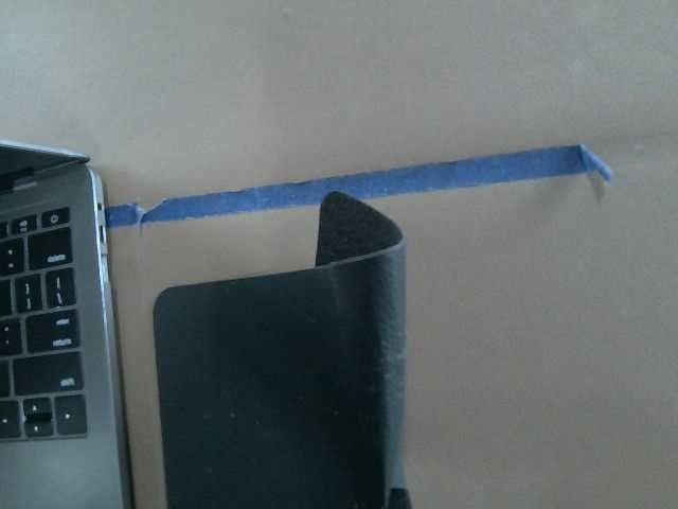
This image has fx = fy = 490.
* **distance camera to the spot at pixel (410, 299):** 17.9 cm
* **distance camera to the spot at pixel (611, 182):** 16.1 cm
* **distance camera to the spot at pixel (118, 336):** 22.0 cm
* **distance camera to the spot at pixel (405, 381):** 17.7 cm
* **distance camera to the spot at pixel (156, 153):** 21.8 cm
